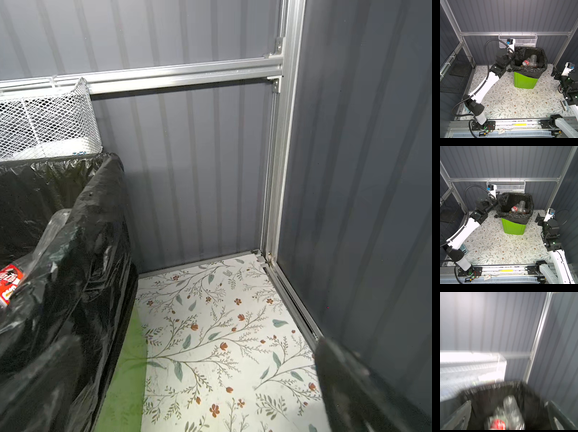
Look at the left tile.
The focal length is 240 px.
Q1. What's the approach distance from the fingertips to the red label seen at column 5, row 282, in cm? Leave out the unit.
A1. 18.9

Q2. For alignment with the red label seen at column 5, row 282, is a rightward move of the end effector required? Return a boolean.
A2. False

